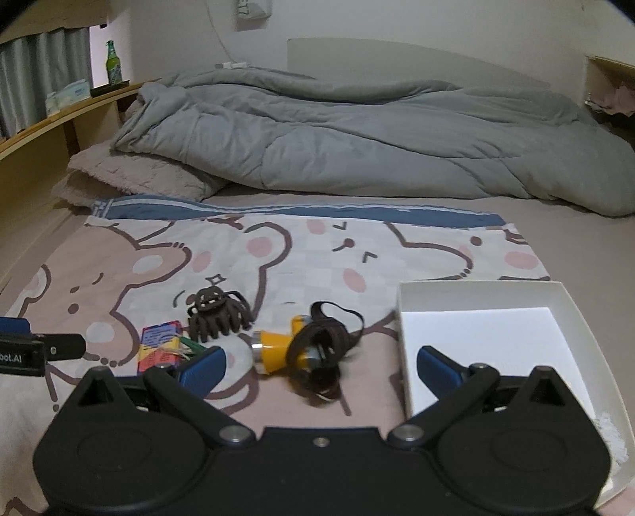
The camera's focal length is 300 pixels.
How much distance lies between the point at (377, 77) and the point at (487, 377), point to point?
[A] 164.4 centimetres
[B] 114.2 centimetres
[B]
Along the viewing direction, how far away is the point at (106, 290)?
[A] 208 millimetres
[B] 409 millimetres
[B]
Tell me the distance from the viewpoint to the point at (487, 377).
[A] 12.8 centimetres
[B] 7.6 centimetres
[B]
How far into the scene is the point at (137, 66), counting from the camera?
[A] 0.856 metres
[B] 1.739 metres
[A]
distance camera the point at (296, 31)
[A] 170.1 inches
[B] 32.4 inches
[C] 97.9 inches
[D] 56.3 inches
[B]
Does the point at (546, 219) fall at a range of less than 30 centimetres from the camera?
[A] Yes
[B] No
[B]
